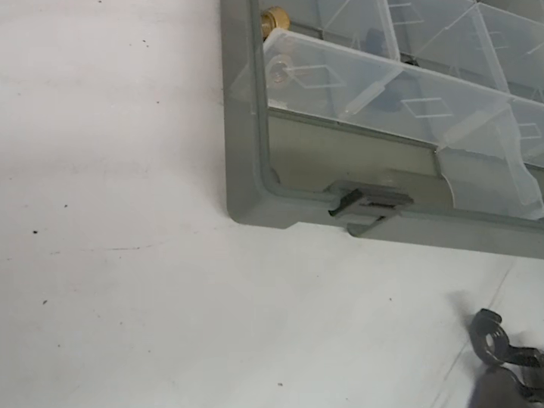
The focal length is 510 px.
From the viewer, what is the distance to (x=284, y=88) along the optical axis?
24.0cm

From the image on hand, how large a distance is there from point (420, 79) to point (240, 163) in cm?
9.5

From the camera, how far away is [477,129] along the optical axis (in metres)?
0.281

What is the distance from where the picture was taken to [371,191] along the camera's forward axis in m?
0.210

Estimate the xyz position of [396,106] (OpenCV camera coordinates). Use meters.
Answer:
(0.062, -0.048, 0.263)

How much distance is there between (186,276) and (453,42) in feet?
0.657

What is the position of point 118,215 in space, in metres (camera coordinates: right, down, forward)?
(-0.067, 0.004, 0.216)

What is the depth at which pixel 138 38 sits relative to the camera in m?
0.248

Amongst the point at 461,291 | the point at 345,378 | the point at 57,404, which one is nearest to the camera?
the point at 57,404

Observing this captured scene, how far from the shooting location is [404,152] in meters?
0.306

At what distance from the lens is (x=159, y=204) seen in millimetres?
226

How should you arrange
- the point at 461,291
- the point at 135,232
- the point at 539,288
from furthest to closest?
the point at 539,288 → the point at 461,291 → the point at 135,232

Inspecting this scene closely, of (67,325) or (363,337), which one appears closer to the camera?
(67,325)

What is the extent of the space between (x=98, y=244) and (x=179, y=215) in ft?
0.126

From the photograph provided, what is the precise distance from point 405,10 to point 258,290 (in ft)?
0.566

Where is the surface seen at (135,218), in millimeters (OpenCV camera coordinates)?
(-60, 5, 219)

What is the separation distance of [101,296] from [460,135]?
20.3cm

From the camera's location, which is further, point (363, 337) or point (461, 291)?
point (461, 291)

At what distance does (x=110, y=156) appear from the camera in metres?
0.222

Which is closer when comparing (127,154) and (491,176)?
(127,154)

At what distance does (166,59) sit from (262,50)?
0.219ft

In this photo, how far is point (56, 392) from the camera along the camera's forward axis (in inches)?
7.33

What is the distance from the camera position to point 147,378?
7.99 inches
